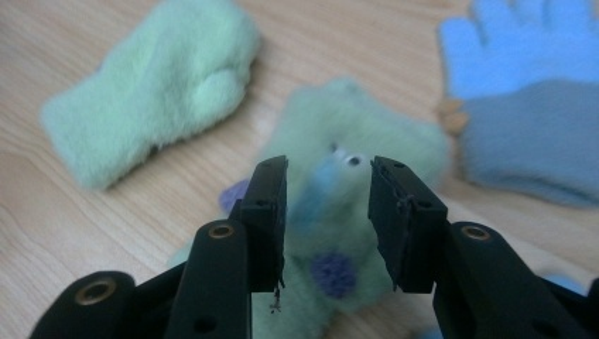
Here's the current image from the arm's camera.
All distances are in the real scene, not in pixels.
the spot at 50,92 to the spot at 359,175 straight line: 18.0 centimeters
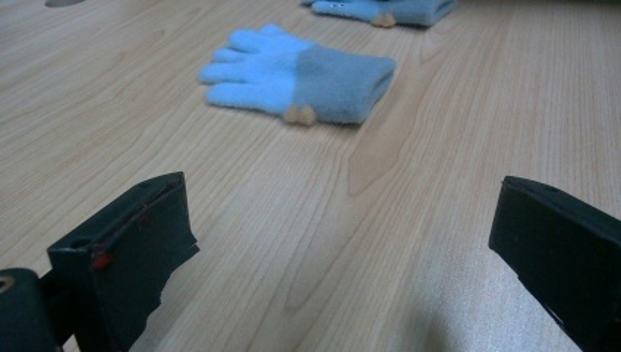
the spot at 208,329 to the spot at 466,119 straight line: 16.8 centimeters
